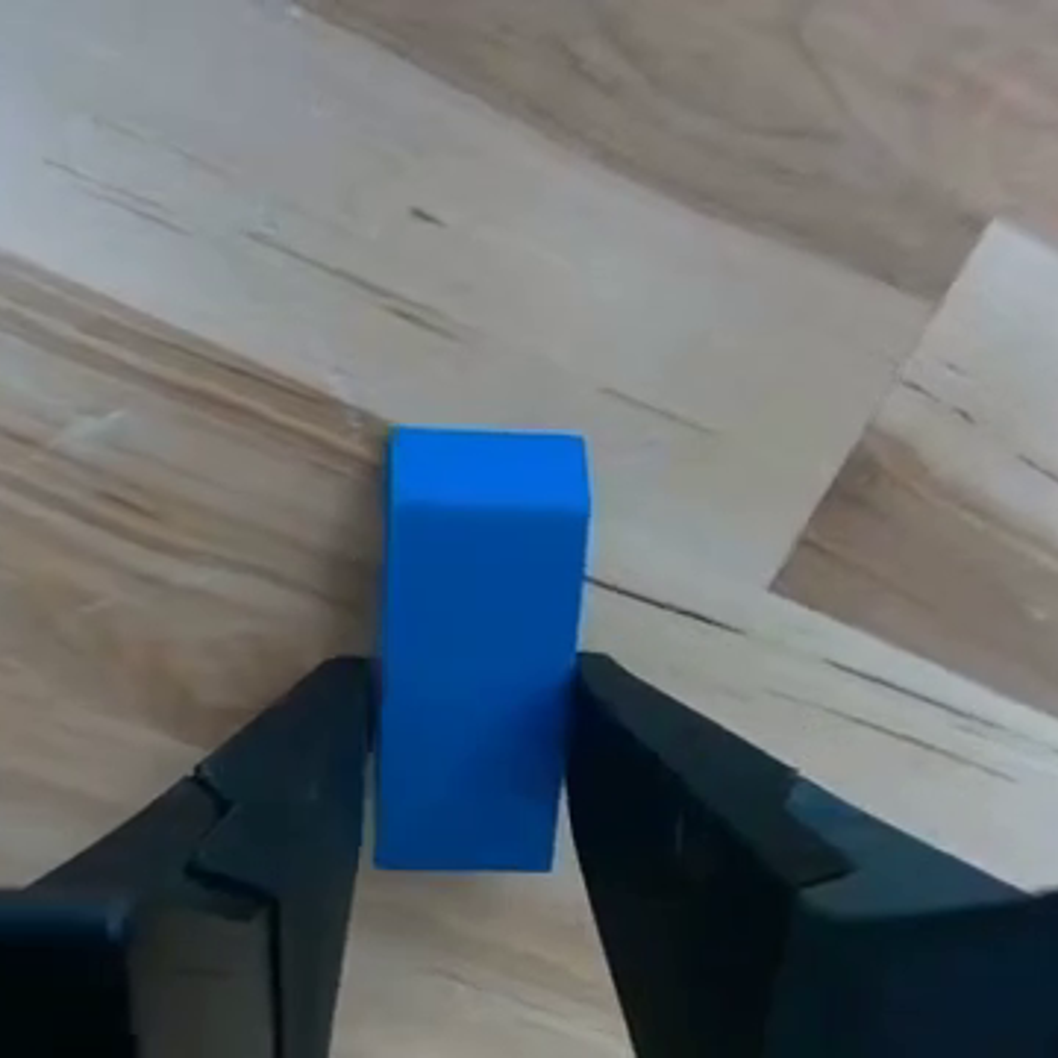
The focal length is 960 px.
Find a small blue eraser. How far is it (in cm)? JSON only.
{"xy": [489, 486], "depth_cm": 9.0}
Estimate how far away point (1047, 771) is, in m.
0.11
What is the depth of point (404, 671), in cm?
9.4
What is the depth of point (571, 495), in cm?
8.9
